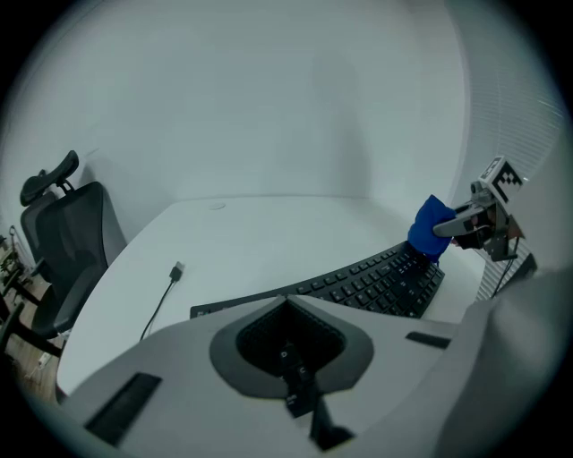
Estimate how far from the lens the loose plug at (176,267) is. 17.8 centimetres
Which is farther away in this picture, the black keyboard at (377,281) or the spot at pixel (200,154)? the spot at pixel (200,154)
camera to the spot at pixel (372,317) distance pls 6.1 centimetres
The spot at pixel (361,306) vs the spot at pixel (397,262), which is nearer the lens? the spot at pixel (361,306)
